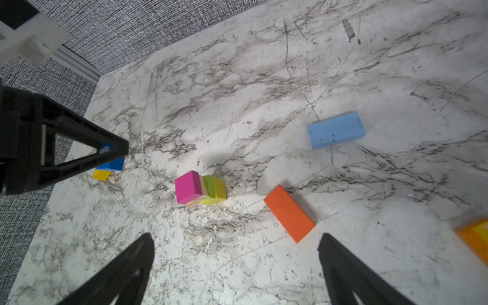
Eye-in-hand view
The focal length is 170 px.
**In a Ken Burns effect going from the orange slab at (299, 225) to the magenta cube at (190, 187), does the view drift right or left?**
left

**Would moving the gripper rightward in the image take it from the magenta cube at (190, 187) toward the orange slab at (299, 225)?**
yes

**To centre the blue slab at (341, 129) in the photo, should the camera be panned left or right?**
right

